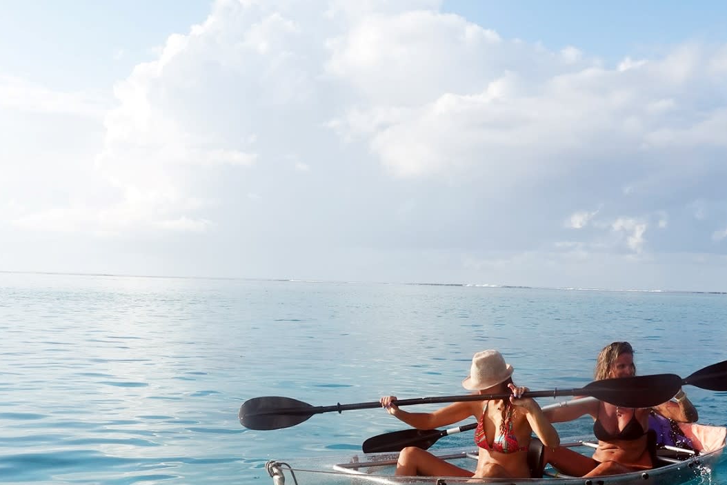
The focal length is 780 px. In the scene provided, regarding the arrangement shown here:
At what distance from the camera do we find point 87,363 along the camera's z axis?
61.6 ft

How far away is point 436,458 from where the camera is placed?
24.5 ft

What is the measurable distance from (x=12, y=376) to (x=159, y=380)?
3.07 meters

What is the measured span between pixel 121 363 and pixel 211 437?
9.02 m

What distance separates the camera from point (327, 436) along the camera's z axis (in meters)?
11.5

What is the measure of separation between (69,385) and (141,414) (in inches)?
137

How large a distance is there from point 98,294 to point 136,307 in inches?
1157

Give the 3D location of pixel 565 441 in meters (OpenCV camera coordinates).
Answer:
(2.67, 2.64, 10.38)

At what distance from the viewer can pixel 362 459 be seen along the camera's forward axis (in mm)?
8456

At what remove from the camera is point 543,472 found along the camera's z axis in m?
7.57

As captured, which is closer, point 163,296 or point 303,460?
point 303,460

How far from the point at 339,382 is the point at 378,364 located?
3.63 metres

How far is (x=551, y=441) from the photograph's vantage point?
7072mm

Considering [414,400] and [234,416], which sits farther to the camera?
[234,416]

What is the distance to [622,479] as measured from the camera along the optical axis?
7.69 metres

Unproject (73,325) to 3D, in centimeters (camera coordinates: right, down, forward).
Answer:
(-1192, 340, 3150)

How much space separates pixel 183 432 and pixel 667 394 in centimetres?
655

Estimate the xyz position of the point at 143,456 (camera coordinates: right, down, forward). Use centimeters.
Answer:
(-274, 266, 948)

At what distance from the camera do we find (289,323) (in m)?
35.0

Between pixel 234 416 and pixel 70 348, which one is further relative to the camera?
pixel 70 348

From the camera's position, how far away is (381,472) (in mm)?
8034

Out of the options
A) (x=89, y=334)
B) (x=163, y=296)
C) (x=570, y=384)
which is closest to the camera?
(x=570, y=384)

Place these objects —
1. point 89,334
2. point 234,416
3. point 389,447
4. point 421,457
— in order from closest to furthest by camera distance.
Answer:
point 421,457, point 389,447, point 234,416, point 89,334
